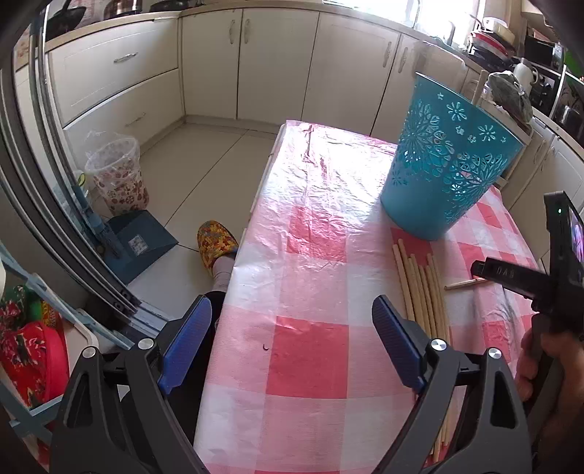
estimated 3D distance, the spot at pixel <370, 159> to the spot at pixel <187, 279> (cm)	58
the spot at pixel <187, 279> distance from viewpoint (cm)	62
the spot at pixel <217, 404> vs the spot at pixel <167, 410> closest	spot at pixel <167, 410>
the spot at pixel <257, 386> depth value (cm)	12
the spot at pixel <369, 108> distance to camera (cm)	93
